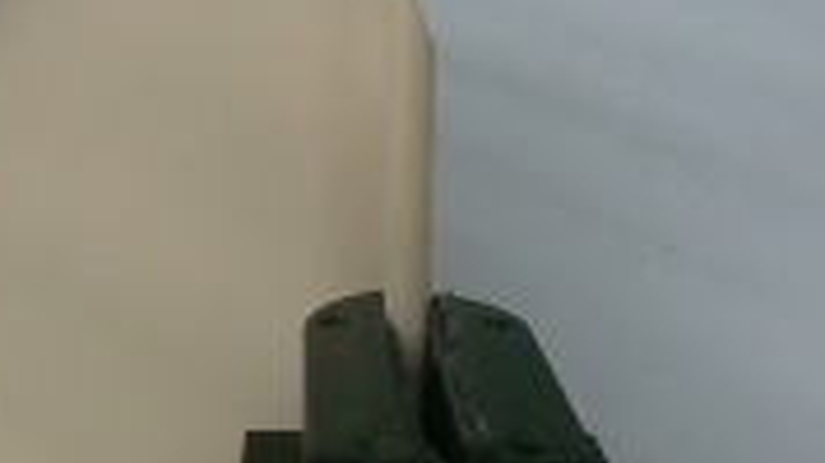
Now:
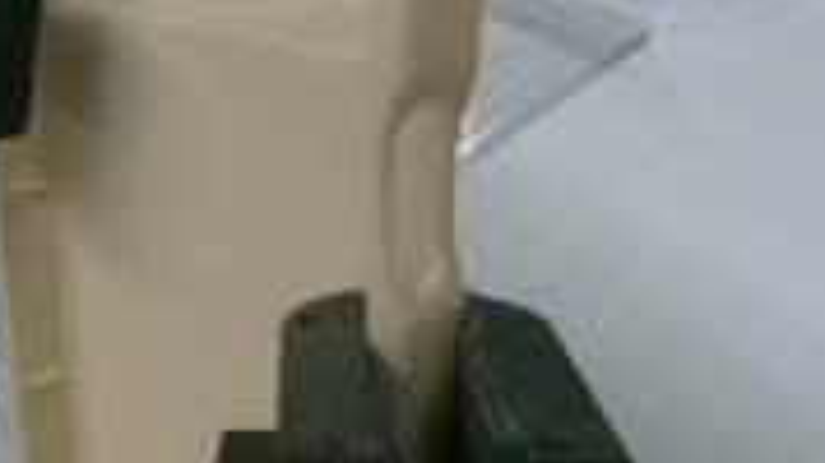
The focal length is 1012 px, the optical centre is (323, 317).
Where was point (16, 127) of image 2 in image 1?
moved
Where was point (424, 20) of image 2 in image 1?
moved
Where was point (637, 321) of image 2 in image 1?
[444, 123]
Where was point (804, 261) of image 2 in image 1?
[619, 26]
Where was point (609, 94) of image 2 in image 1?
out of view
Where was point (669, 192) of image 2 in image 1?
out of view
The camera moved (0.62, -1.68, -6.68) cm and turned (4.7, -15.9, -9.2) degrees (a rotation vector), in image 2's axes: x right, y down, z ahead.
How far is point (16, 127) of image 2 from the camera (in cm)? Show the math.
In image 1: it moved, so can't triangulate
Estimated depth ≈ 11.6 cm
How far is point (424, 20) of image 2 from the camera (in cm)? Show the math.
In image 1: it moved, so can't triangulate
Estimated depth ≈ 7.2 cm
